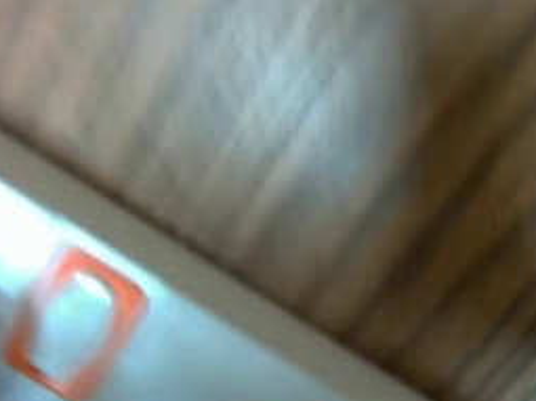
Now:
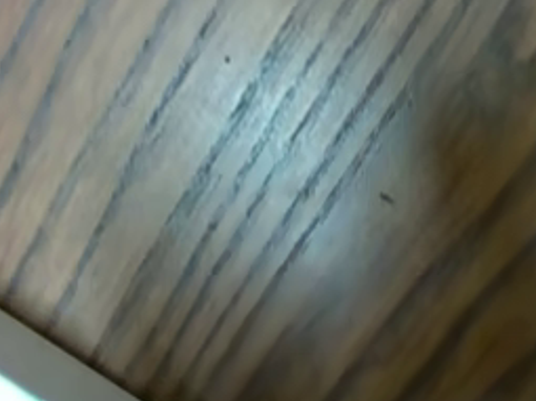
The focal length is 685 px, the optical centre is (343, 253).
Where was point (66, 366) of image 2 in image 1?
[85, 196]
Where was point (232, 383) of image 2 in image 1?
[255, 215]
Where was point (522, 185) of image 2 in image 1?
out of view
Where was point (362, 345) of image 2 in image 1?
[390, 171]
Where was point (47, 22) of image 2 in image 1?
out of view
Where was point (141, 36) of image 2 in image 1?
out of view
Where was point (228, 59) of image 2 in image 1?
out of view
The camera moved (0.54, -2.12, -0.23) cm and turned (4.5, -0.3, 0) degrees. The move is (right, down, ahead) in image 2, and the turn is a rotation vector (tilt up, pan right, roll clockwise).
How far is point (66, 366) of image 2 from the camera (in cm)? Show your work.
Same point in image 1: (85, 196)
Lens distortion: small
With the camera's turn undone = (85, 196) rotated by (-4.5, 0.3, 0) degrees = (90, 250)
Shift in y = 250 − 366 = -116 px
Pixels from centre = 250 − 253 = -3 px
Depth = (focal length × move down − pixels from centre × move ahead) ÷ shift = (685 × (-2.12) − (-3) × (-0.23)) ÷ (-116) = (-1452.2 − 0.69) ÷ (-116) = -1452.89 ÷ (-116) = 12.5 cm
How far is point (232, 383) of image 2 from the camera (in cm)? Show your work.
Same point in image 1: (255, 215)
Lens distortion: small
With the camera's turn undone = (255, 215) rotated by (-4.5, 0.3, 0) degrees = (259, 269)
Shift in y = 269 − 383 = -114 px
Pixels from centre = 269 − 253 = 16 px
Depth = (focal length × move down − pixels from centre × move ahead) ÷ shift = (685 × (-2.12) − 16 × (-0.23)) ÷ (-114) = (-1452.2 − (-3.68)) ÷ (-114) = -1448.52 ÷ (-114) = 12.7 cm
